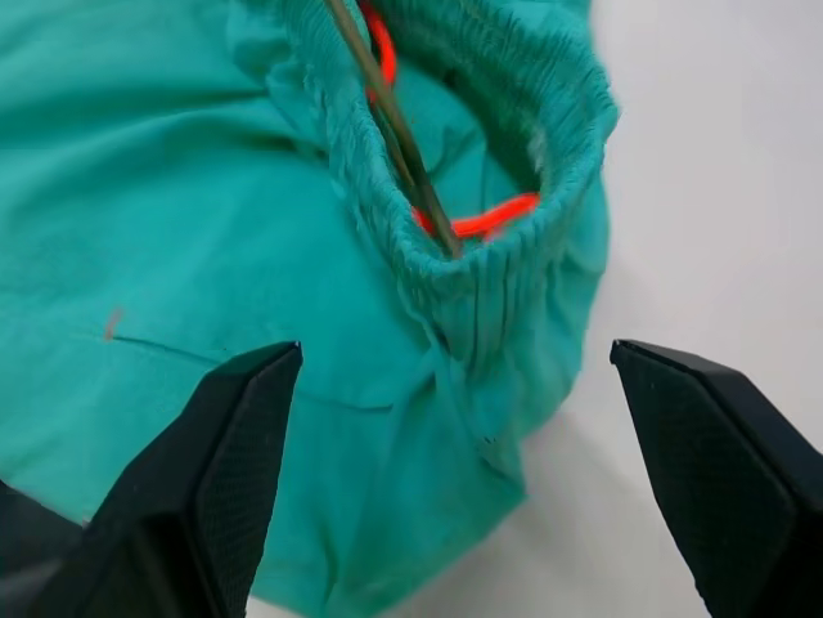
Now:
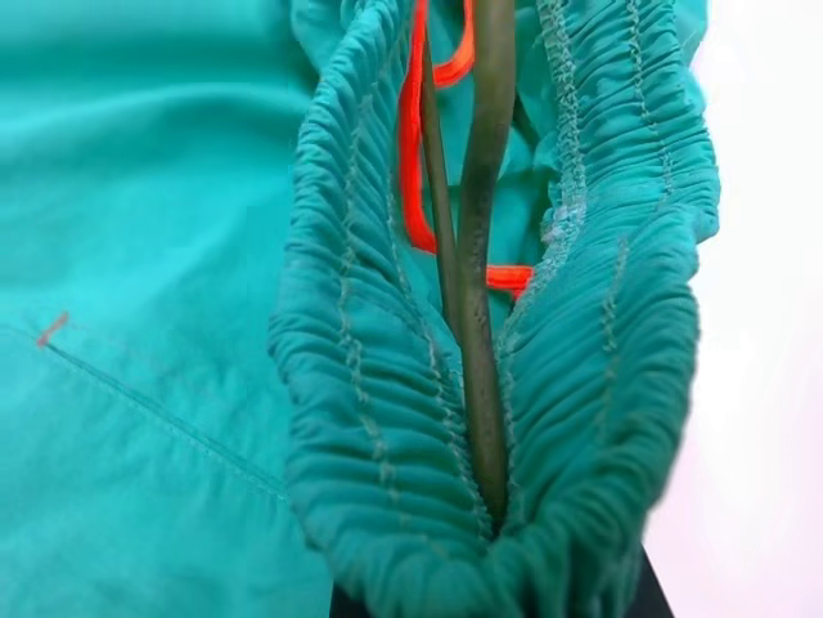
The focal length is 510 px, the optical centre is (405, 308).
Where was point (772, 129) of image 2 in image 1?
[683, 64]
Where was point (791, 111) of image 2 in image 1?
[697, 46]
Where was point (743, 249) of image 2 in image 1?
[675, 172]
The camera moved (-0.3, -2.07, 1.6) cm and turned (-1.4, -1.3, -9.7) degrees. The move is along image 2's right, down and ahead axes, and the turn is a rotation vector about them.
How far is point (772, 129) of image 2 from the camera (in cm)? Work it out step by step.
Same point in image 1: (683, 64)
Lens distortion: small
With the camera's turn undone = (683, 64) rotated by (1.4, 1.3, 9.7) degrees = (741, 98)
Shift in x = 741 - 772 = -31 px
Pixels from centre = 741 - 405 = 336 px
Depth = (focal length × move right - pixels from centre × move ahead) / shift = (510 × (-0.3) - 336 × 1.6) / (-31) = (-153 - 537.6) / (-31) = -690.6 / (-31) = 22.3 cm
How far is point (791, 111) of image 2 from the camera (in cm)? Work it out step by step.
Same point in image 1: (697, 46)
Lens distortion: small
With the camera's turn undone = (697, 46) rotated by (1.4, 1.3, 9.7) degrees = (758, 82)
Shift in x = 758 - 791 = -33 px
Pixels from centre = 758 - 405 = 353 px
Depth = (focal length × move right - pixels from centre × move ahead) / shift = (510 × (-0.3) - 353 × 1.6) / (-33) = (-153 - 564.8) / (-33) = -717.8 / (-33) = 21.8 cm
